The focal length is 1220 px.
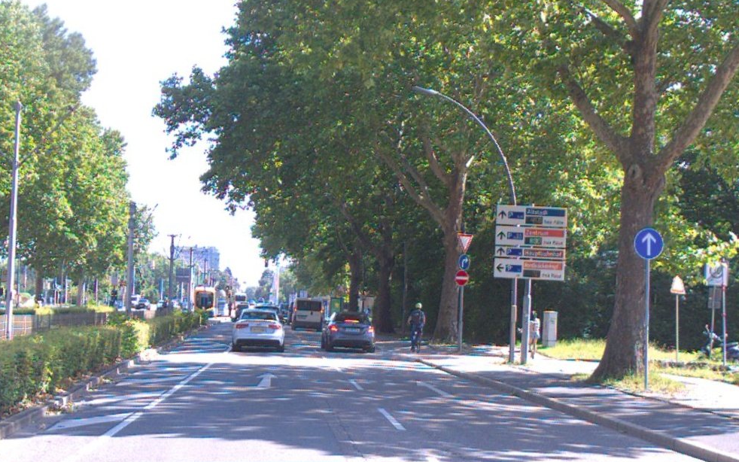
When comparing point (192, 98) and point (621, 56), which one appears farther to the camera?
point (192, 98)

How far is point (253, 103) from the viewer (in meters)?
49.8

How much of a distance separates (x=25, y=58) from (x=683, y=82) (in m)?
56.9

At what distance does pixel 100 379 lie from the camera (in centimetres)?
2509

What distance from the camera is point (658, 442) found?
55.8ft

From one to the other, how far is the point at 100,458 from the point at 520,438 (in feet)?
21.6

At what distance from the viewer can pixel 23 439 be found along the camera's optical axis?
48.1 ft

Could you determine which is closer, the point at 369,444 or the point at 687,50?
the point at 369,444

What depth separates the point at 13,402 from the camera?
15.6m

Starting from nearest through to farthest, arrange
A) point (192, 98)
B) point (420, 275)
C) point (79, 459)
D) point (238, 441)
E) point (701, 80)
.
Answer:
point (79, 459)
point (238, 441)
point (701, 80)
point (192, 98)
point (420, 275)

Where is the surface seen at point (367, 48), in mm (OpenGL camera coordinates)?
(-58, 4161, -29452)

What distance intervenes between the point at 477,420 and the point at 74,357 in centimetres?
705

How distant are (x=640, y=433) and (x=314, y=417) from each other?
15.7 ft

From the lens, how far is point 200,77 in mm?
52851

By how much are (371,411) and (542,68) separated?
1075cm

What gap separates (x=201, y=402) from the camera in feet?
67.0

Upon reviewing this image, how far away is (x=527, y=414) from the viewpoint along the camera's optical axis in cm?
2191

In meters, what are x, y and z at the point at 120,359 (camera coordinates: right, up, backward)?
(-6.09, -2.98, -29.26)

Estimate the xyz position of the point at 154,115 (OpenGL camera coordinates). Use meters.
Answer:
(-9.31, 4.76, -52.46)

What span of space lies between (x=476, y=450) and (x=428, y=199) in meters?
46.7

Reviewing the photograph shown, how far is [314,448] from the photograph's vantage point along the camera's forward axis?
13.9 metres

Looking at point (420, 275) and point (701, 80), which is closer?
point (701, 80)

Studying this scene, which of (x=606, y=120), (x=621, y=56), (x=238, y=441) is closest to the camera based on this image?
(x=238, y=441)
